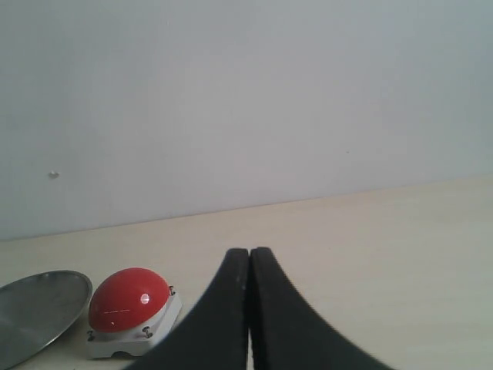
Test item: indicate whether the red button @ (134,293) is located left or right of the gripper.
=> Left
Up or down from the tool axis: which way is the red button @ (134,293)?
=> Down
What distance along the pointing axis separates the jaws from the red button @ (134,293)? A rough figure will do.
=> 24 centimeters
